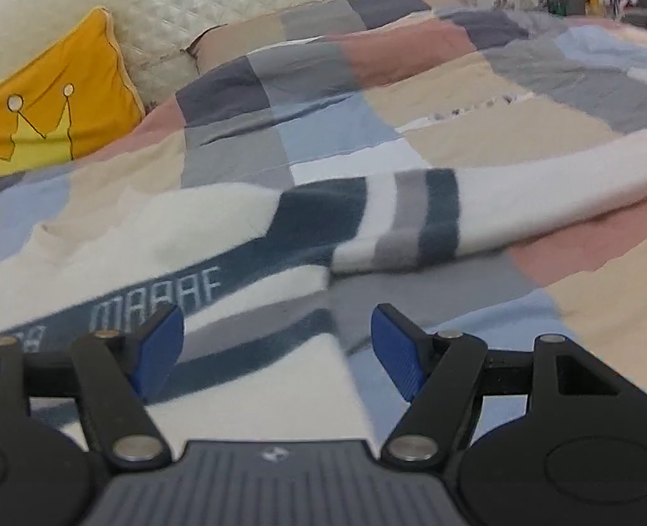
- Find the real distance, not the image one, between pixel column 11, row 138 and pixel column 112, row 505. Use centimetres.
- 117.0 cm.
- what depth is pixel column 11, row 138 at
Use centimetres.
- 91.6 cm.
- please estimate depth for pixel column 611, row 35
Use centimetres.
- 71.4 cm.
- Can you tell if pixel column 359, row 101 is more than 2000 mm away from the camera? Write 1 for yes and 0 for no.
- 0
